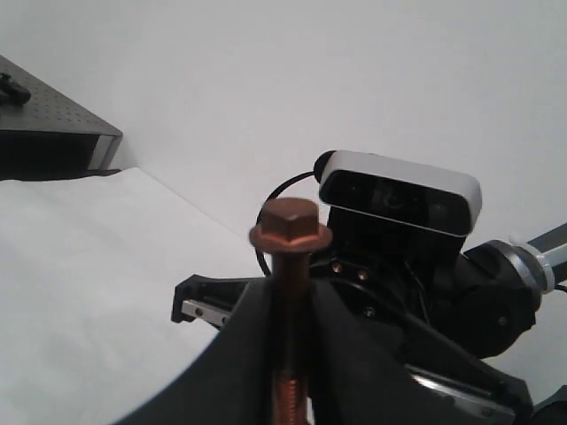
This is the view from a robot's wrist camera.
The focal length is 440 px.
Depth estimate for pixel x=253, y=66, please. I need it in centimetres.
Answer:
75.6 centimetres
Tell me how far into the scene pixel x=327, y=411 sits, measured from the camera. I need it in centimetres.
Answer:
7.7 centimetres
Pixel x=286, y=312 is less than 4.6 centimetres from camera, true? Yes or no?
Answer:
no
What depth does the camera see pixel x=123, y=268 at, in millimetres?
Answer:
528 millimetres
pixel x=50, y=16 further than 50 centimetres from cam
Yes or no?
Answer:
yes
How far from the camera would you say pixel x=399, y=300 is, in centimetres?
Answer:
19.6 centimetres
